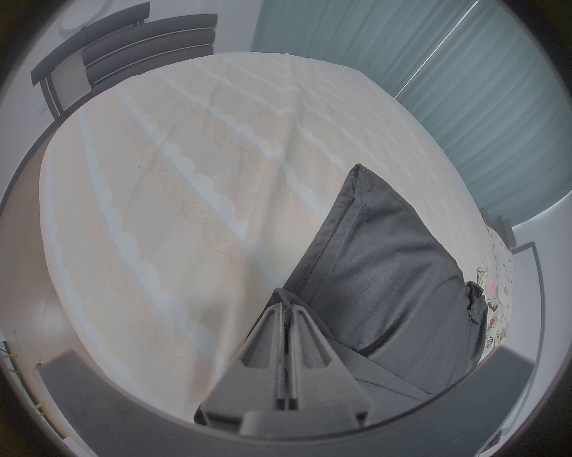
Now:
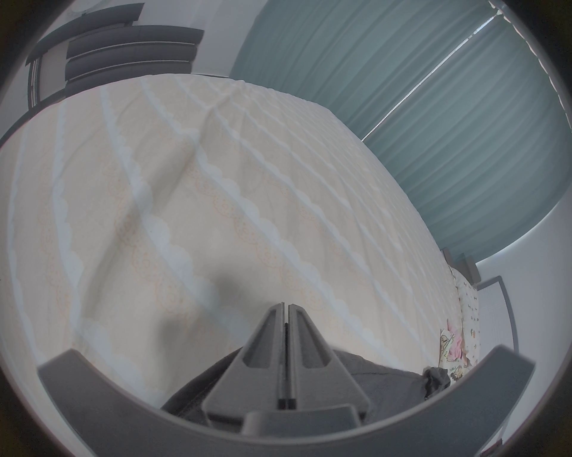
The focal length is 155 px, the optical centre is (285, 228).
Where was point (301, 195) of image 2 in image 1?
[365, 129]
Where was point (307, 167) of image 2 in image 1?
[362, 114]
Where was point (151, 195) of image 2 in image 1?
[295, 116]
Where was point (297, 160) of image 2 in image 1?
[355, 109]
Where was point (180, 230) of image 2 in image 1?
[315, 134]
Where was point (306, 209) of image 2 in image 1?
[370, 136]
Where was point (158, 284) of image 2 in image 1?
[315, 154]
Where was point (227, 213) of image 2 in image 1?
[333, 131]
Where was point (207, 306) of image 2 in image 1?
[341, 167]
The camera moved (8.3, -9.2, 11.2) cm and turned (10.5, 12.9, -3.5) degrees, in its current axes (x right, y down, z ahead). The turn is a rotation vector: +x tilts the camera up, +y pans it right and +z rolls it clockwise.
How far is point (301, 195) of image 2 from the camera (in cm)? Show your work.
Same point in image 1: (365, 129)
Lens distortion: too large to triangulate
Depth ≈ 20.1 cm
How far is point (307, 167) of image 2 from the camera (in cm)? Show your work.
Same point in image 1: (362, 114)
Lens distortion: too large to triangulate
Depth ≈ 24.9 cm
